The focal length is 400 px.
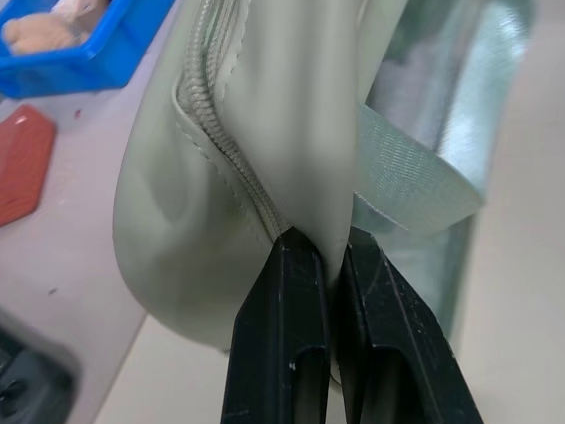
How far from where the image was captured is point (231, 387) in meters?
0.058

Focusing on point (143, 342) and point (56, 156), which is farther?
point (56, 156)

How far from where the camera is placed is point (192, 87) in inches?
3.37

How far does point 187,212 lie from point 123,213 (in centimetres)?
2.2

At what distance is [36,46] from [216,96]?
1.536 ft

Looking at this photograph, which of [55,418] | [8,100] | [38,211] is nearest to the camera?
[55,418]

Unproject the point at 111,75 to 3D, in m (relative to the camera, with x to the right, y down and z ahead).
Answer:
(-0.178, -0.143, 0.413)

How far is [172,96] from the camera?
9.0 cm

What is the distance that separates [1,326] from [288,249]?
31.5 cm

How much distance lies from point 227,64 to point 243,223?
3.5 centimetres

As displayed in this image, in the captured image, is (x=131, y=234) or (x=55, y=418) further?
(x=55, y=418)

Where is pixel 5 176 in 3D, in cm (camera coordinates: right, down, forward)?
(-25.8, -3.3, 36.8)

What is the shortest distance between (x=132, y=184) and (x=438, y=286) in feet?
0.519

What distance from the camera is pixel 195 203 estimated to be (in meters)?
0.092

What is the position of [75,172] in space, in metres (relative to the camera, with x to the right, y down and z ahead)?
(-0.205, -0.039, 0.392)

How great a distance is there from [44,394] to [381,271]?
0.848 ft

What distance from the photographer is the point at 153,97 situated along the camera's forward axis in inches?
3.90

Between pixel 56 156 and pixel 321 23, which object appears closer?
pixel 321 23

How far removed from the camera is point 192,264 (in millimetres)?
101

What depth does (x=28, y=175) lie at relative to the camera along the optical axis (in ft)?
1.267

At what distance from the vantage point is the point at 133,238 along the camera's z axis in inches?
4.07

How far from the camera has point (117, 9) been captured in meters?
0.400

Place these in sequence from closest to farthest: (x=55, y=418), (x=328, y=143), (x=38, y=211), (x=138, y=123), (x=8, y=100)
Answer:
(x=328, y=143)
(x=138, y=123)
(x=55, y=418)
(x=38, y=211)
(x=8, y=100)
